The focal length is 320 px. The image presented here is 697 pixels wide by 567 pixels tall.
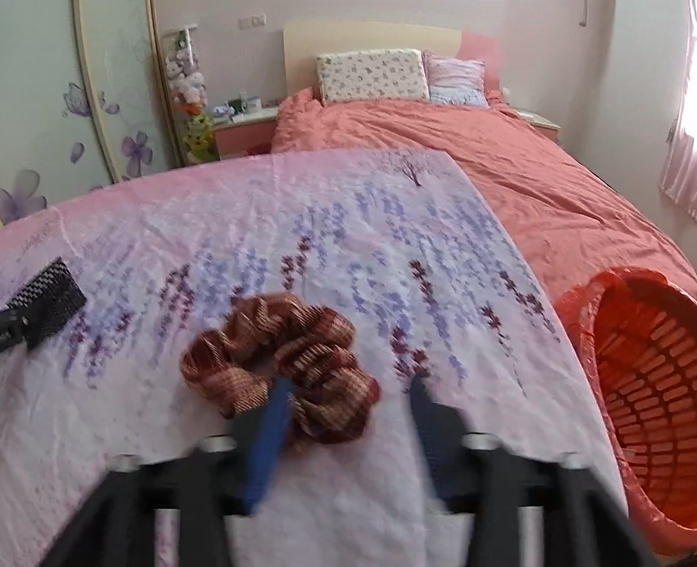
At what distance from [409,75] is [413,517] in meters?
2.197

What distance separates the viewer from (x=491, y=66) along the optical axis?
1826 mm

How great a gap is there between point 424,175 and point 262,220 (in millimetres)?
195

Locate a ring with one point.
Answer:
(280,366)

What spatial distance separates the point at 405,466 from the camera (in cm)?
13.3

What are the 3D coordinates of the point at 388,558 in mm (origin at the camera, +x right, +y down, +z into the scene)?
(17, 117, 101)

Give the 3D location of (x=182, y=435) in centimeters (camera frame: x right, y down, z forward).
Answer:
(-8.9, 8.0, 14.3)

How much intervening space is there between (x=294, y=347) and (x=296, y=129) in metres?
1.438

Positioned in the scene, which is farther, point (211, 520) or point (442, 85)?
point (442, 85)

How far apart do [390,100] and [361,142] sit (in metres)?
0.790

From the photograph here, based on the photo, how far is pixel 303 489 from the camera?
0.413ft

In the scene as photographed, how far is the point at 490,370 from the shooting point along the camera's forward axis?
0.170 meters

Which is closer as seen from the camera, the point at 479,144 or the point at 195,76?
the point at 479,144

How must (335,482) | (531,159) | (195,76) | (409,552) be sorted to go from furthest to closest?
(195,76) → (531,159) → (335,482) → (409,552)

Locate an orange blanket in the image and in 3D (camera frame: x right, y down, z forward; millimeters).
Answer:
[481, 159], at (523, -496, 1136)

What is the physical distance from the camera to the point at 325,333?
0.502 feet

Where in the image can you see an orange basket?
[665, 410]

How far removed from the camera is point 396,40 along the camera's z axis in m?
1.704

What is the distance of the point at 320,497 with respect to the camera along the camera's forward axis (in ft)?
0.404

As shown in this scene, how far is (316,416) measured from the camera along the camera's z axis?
0.131 m
